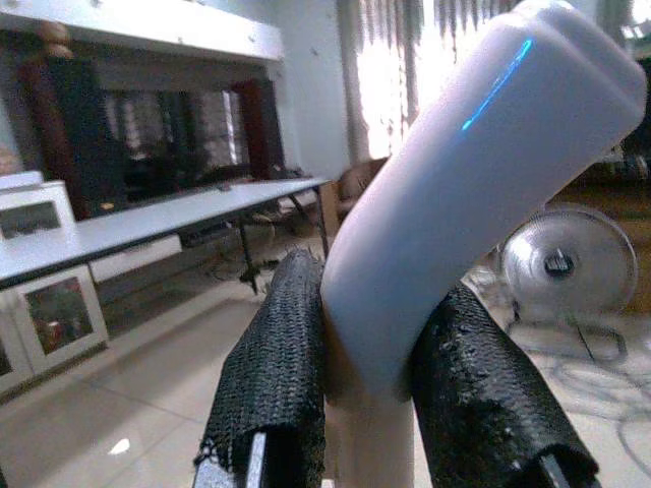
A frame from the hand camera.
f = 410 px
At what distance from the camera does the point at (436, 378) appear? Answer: 6.5 cm
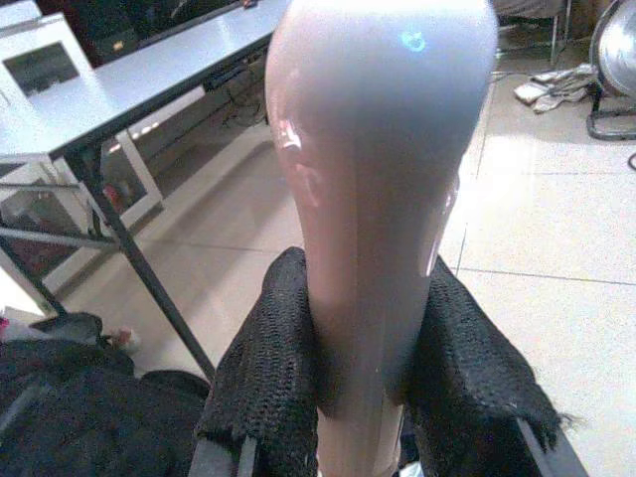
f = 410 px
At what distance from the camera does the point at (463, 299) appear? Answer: 7.8 cm
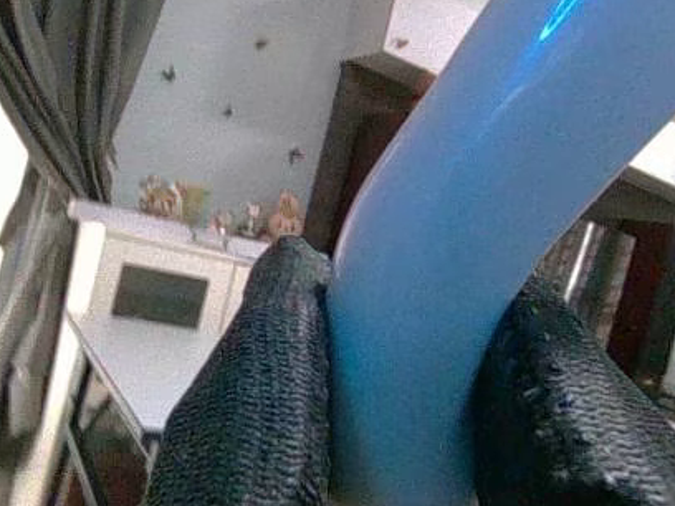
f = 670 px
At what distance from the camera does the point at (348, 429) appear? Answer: 7.9 cm
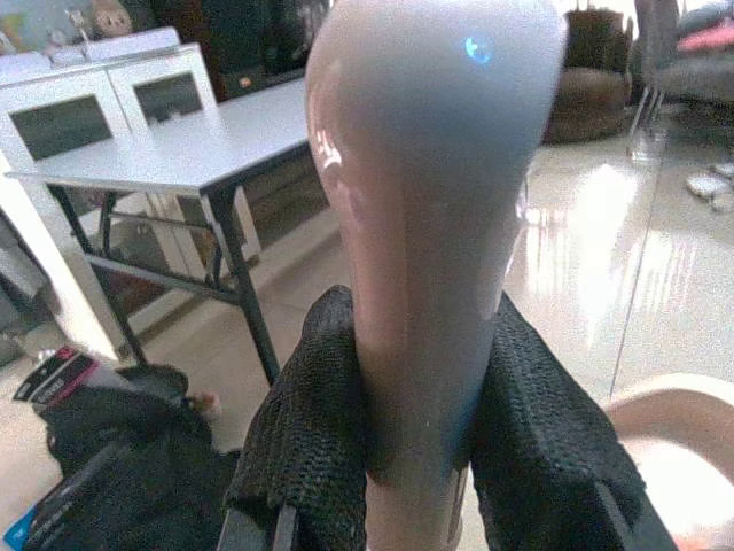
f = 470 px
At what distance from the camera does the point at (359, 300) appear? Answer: 6.3 cm
